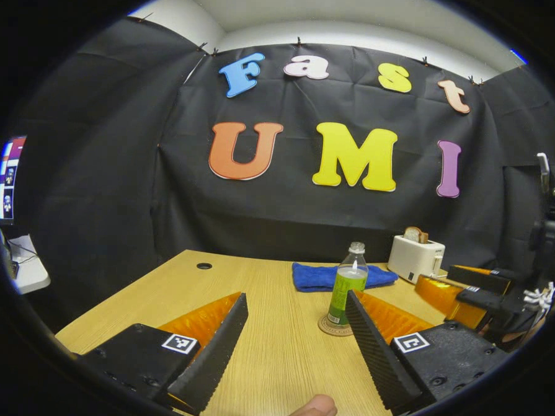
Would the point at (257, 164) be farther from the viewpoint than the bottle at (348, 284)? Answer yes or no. yes
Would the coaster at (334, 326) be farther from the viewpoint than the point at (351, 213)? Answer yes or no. no
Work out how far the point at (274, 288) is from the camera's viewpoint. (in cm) 48.5 cm
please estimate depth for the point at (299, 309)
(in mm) 383 mm
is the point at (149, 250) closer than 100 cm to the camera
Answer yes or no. yes
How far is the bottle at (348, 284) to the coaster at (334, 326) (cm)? 11.4 cm
